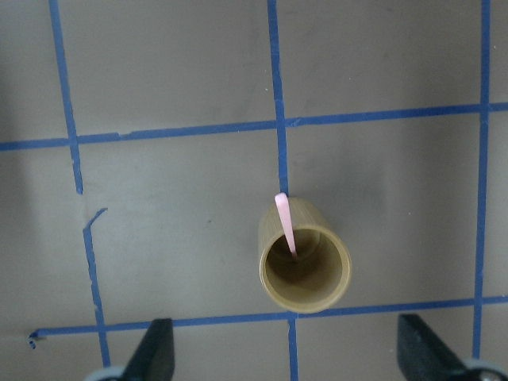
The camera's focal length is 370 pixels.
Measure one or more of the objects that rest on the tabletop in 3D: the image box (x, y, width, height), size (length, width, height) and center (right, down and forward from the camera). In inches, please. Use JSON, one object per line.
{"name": "beige cup", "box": [258, 198, 93, 115], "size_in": [3.3, 3.1, 5.0], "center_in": [1.8, 2.2, 15.2]}

